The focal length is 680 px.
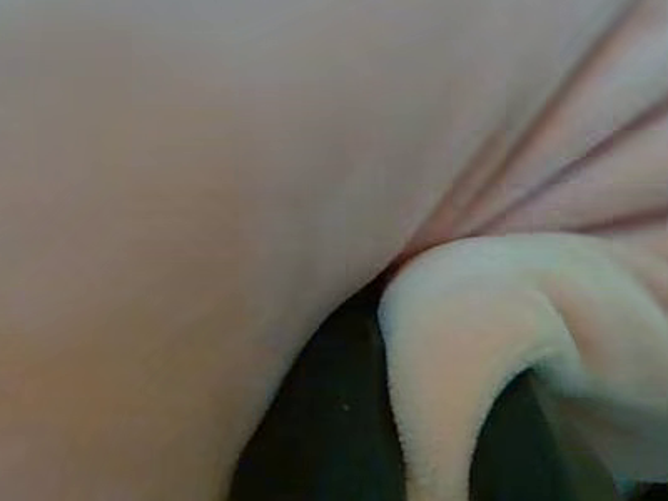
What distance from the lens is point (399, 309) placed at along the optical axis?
7.4 centimetres

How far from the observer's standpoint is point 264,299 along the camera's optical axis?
6.8 cm

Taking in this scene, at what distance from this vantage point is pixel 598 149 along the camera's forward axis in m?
0.094

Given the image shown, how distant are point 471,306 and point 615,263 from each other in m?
0.028

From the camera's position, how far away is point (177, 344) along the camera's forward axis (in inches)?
2.51

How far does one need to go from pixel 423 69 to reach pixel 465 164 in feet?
0.047

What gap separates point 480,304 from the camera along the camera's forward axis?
0.074 m

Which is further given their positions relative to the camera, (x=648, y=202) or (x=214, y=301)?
(x=648, y=202)

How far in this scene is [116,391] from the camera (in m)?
0.061

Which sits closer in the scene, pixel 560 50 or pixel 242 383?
pixel 242 383

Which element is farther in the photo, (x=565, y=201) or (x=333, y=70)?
(x=565, y=201)

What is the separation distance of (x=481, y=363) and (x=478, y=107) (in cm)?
3.3

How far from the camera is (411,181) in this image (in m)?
0.080

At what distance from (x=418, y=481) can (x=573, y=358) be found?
0.086 feet

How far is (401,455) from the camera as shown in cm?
6.5

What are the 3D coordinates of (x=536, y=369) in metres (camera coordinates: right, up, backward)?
(0.022, -0.013, -0.073)

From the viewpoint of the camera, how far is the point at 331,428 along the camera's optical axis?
0.063 meters

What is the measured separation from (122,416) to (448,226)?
1.81 inches

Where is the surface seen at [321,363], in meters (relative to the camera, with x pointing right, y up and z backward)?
(-0.001, -0.011, -0.069)

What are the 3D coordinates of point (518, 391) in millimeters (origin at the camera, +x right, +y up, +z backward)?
(18, -14, -68)
